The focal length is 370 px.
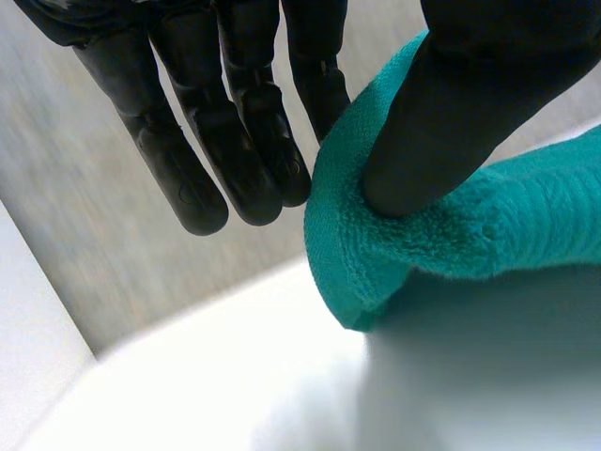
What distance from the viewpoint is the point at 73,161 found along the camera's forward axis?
1.864 feet

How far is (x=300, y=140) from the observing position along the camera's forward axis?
2.016ft

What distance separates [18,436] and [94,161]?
0.375m

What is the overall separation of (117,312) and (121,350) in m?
0.063

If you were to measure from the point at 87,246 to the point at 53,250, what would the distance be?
0.051m

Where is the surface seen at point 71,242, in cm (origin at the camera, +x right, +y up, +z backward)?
(-36.6, -2.3, -58.4)

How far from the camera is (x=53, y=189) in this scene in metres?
0.569

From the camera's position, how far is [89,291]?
23.53 inches

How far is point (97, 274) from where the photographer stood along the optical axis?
59.6 centimetres

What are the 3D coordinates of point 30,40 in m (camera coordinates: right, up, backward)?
(-0.398, 0.276, -0.538)

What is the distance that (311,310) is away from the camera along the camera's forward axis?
1.361ft

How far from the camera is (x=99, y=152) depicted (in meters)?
0.571

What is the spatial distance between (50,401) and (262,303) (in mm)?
294

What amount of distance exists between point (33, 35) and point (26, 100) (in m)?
0.094

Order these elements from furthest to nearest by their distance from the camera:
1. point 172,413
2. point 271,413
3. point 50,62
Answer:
point 50,62 → point 172,413 → point 271,413

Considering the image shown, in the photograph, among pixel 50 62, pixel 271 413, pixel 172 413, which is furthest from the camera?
pixel 50 62

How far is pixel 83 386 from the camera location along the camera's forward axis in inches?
20.05

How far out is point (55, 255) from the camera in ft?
1.912

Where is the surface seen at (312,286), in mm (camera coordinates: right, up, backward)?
(14, -77, -492)

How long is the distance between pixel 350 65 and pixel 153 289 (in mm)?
497

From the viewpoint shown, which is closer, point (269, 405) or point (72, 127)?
point (269, 405)

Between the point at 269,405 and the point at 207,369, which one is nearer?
the point at 269,405

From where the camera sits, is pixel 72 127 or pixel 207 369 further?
pixel 72 127
